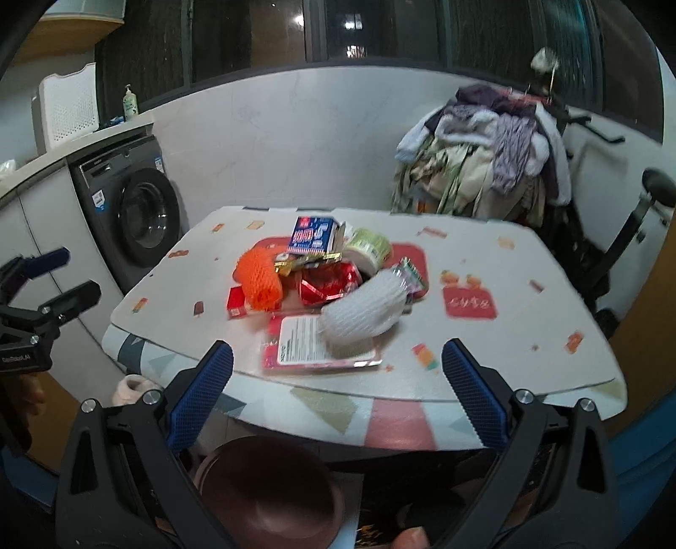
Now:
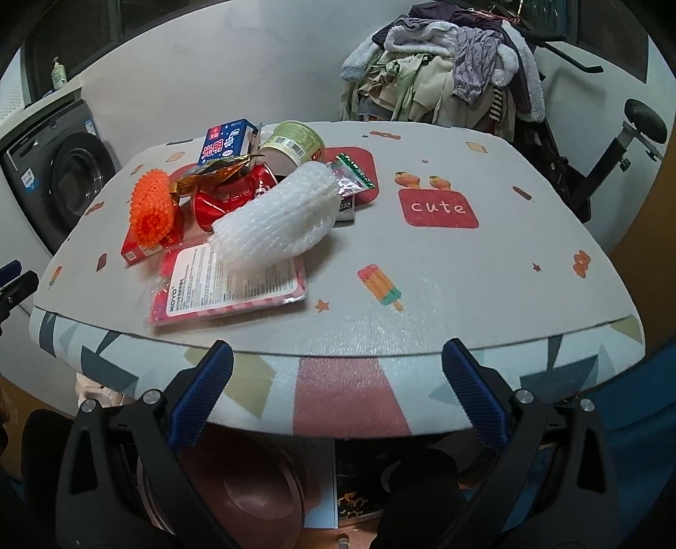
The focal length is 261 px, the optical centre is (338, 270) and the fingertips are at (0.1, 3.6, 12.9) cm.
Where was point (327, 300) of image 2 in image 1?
[392, 364]
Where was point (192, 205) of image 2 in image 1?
[298, 286]
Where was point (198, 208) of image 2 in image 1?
[303, 290]
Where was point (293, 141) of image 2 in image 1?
[372, 246]
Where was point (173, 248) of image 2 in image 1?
[276, 313]
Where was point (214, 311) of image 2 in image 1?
[318, 365]
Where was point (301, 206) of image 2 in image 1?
[383, 305]
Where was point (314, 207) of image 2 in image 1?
[390, 306]
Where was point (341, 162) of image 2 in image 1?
[405, 266]
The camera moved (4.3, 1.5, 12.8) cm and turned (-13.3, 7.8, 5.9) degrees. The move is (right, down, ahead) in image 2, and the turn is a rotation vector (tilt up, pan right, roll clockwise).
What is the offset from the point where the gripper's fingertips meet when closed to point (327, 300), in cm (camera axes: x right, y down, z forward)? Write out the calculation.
Same point in image 1: (392, 364)
Lens distortion: too large to triangulate
Depth by eye ~ 22.0 cm
Right of the camera = (x - centre x) * depth / focal length = (327 - 338) * 22.0 / 261 = -0.9 cm
Down from the camera = (y - centre y) * depth / focal length = (300 - 270) * 22.0 / 261 = 2.5 cm
From the fingertips = (right, down, depth) - fingertips = (-0.9, 2.5, 22.0) - (0.1, 3.6, 12.9) = (-1.0, -1.1, 9.1) cm
Is that point where the fingertips would close? no
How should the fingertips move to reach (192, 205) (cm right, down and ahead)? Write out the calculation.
Same point in image 1: (298, 286)
Lens distortion: too large to triangulate
Depth by eye ~ 23.9 cm
Right of the camera ~ -15.4 cm
Down from the camera ~ -6.9 cm
From the fingertips = (right, down, depth) - fingertips = (-15.4, -6.9, 23.9) - (0.1, 3.6, 12.9) = (-15.5, -10.5, 11.0) cm
Is that point where the fingertips would close? no
